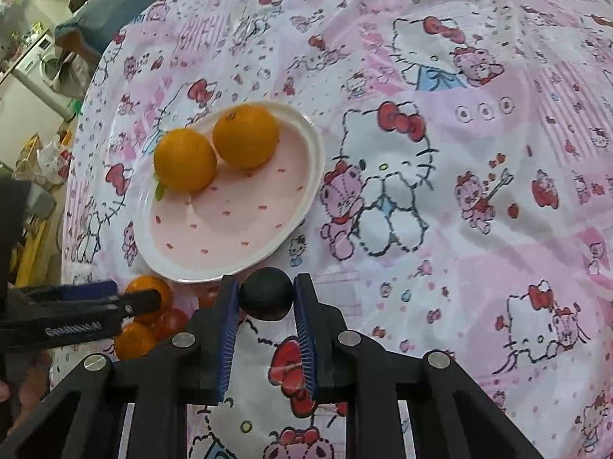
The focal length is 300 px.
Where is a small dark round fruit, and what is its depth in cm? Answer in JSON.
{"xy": [268, 292], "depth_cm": 11.5}
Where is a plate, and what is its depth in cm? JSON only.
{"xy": [230, 221], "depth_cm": 26.7}
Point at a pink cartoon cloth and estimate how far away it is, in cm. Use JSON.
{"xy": [471, 177], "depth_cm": 18.4}
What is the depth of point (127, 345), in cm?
20.9
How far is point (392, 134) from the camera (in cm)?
22.1
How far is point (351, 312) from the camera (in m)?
0.178
